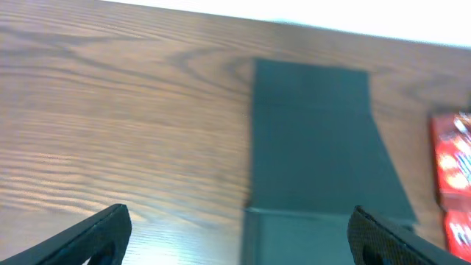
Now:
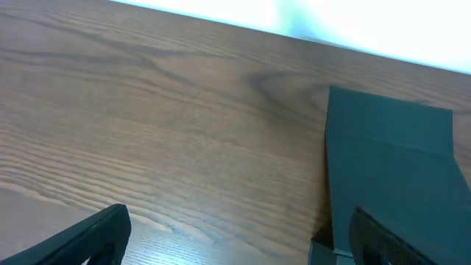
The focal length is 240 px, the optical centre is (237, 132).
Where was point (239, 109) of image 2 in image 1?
[165, 89]
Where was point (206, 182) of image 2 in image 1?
[136, 164]
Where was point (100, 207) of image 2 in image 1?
[25, 204]
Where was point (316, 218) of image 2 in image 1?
[248, 186]
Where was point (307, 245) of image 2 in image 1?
[240, 212]
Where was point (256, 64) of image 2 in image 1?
[180, 43]
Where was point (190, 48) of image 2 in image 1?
[110, 33]
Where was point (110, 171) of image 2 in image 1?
[33, 166]
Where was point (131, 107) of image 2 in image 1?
[51, 99]
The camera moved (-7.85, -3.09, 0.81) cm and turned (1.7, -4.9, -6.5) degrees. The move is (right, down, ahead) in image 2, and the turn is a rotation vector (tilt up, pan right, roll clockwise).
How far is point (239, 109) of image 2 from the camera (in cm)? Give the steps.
In image 1: (165, 89)
Lens distortion: small
Without the rotation = (165, 89) rotated by (-1.7, 4.9, 6.5) degrees = (192, 91)
Shift in x = 192 - 239 = -47 px
Pixels from centre = 192 - 237 = -45 px
Depth = (focal length * move right - pixels from centre * move ahead) / shift = (240 * (-7.85) - (-45) * 0.81) / (-47) = (-1884 - (-36.45)) / (-47) = -1847.55 / (-47) = 39.3 cm
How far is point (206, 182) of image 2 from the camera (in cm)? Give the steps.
In image 1: (136, 164)
Lens distortion: small
Without the rotation = (136, 164) rotated by (-1.7, 4.9, 6.5) degrees = (156, 160)
Shift in x = 156 - 206 = -50 px
Pixels from centre = 156 - 237 = -81 px
Depth = (focal length * move right - pixels from centre * move ahead) / shift = (240 * (-7.85) - (-81) * 0.81) / (-50) = (-1884 - (-65.61)) / (-50) = -1818.39 / (-50) = 36.4 cm
